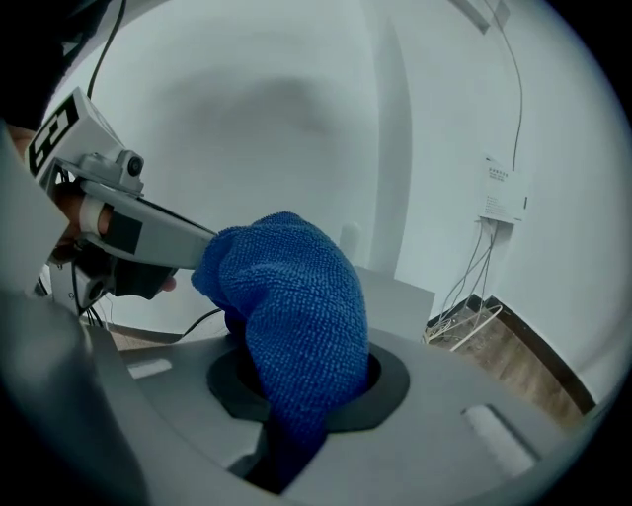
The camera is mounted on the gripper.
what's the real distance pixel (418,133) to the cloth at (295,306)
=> ~35.2 centimeters
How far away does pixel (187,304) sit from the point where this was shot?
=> ~33.7 centimeters
